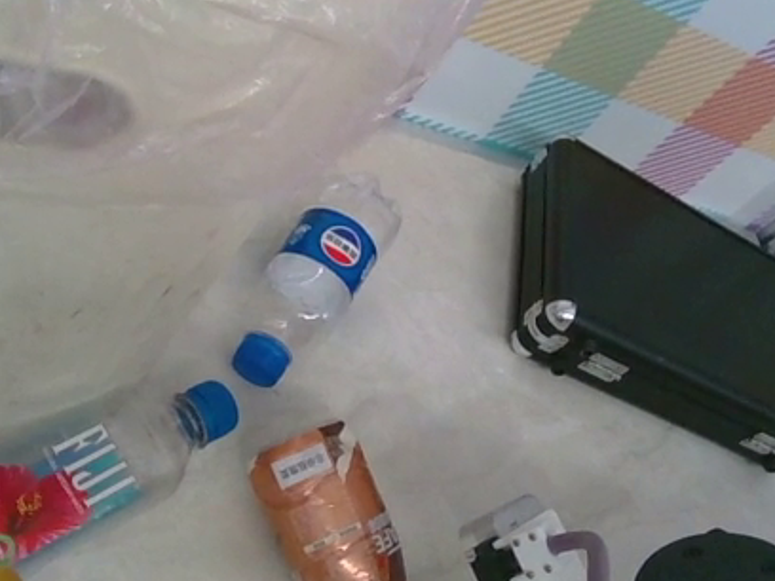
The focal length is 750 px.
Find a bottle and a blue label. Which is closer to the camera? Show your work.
Bottle: at (16, 498), depth ≈ 30.5 cm
Blue label: at (327, 236), depth ≈ 45.7 cm
Depths: 30.5 < 45.7
Closer to the camera: bottle
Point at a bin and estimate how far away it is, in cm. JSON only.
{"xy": [50, 133], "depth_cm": 16.2}
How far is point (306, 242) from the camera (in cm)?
45.4
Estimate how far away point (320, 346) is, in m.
0.485
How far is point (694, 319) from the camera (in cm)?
59.2
